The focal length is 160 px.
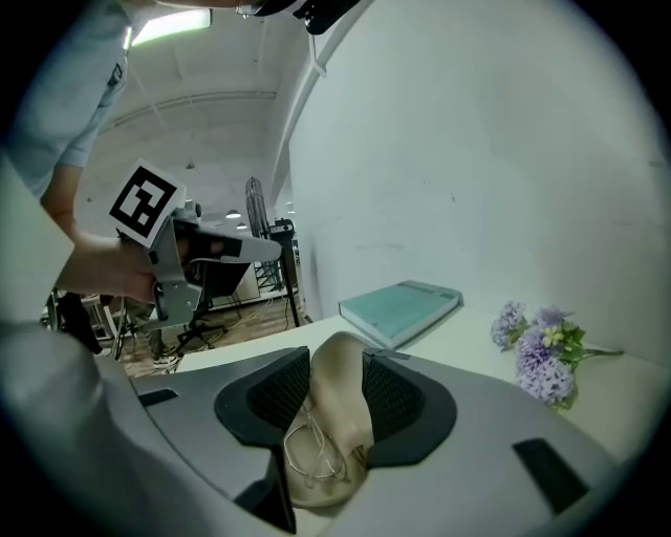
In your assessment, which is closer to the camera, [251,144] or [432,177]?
[432,177]

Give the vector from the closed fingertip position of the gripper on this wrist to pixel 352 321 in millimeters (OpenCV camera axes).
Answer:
(43, 56, 209)

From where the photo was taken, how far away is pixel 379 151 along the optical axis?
464 mm

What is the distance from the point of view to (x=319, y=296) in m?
1.307

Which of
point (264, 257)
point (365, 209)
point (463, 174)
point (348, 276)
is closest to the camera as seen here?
point (264, 257)

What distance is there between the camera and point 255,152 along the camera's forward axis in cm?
316.0

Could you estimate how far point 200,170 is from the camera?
3049 millimetres

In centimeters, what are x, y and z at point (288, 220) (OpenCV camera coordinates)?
(-32.8, -33.6, 106.2)

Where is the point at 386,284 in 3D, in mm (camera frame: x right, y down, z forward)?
(186, 59, 563)

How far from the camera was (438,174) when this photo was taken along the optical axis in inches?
12.35

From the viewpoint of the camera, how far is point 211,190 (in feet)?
13.308

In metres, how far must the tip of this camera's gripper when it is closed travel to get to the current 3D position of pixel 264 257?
0.131

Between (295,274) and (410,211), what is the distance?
8.265 feet

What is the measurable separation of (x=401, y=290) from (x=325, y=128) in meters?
0.975

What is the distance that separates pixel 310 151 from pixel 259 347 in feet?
4.063

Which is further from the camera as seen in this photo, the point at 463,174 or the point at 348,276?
the point at 348,276

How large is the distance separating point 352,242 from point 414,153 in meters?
0.441

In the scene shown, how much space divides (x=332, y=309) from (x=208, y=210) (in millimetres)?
6679

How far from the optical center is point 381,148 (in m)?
0.453

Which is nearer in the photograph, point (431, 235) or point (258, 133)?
point (431, 235)

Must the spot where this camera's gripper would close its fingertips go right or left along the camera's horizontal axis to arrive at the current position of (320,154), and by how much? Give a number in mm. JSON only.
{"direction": "left", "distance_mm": 88}

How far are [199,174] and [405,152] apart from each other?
211.91 inches

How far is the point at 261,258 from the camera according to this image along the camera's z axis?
182mm

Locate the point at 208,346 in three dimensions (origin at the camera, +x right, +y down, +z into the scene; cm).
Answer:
(-146.8, 90.1, 142.4)

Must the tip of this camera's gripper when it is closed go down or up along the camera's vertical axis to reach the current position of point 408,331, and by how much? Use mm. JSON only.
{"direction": "down", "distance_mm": 52}

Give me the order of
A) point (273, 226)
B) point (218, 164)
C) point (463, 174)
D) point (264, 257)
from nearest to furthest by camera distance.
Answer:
point (264, 257) < point (463, 174) < point (273, 226) < point (218, 164)

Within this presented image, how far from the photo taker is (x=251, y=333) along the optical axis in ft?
5.769
